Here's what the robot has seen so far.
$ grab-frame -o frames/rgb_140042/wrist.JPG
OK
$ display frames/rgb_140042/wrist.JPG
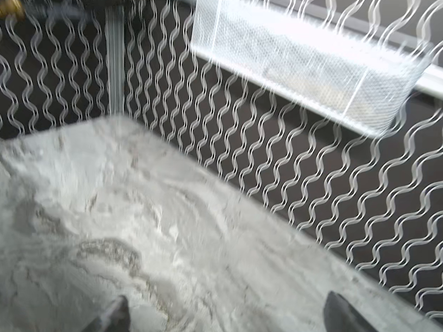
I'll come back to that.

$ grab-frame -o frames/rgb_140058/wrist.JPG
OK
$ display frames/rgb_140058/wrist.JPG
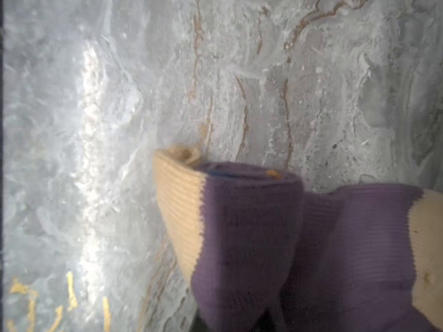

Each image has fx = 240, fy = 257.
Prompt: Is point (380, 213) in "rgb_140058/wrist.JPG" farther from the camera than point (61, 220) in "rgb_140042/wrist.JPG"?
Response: no

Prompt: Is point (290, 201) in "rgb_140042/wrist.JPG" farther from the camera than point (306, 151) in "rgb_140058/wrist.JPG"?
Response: yes

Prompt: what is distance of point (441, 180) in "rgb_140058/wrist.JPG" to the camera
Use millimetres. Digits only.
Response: 131

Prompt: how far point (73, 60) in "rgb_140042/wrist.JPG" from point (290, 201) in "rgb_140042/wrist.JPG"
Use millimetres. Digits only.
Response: 710

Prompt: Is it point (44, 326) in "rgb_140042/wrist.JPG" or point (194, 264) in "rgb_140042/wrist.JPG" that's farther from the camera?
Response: point (194, 264) in "rgb_140042/wrist.JPG"

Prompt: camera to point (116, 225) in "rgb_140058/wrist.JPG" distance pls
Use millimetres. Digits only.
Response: 103

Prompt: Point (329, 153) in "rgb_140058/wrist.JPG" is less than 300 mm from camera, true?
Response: yes

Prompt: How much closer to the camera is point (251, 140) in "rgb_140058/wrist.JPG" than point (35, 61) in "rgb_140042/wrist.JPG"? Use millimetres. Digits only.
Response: 511

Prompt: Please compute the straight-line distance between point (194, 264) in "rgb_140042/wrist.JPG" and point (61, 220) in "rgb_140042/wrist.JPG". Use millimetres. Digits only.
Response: 269

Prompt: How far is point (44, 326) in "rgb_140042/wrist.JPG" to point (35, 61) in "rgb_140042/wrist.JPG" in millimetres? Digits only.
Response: 585

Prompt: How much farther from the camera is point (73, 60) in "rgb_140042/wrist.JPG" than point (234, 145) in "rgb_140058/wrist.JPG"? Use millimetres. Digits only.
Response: 590

